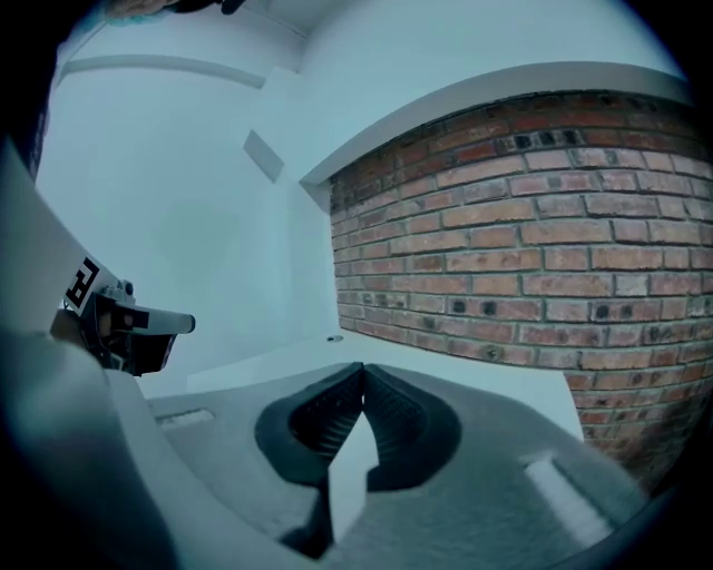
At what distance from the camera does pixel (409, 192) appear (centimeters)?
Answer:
47.9
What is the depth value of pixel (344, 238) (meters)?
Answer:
0.694
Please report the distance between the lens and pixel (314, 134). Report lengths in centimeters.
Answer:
52.4
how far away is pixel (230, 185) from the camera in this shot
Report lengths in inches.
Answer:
22.4
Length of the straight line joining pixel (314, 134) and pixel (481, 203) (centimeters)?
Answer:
63.5
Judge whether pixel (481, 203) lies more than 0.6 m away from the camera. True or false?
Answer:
False
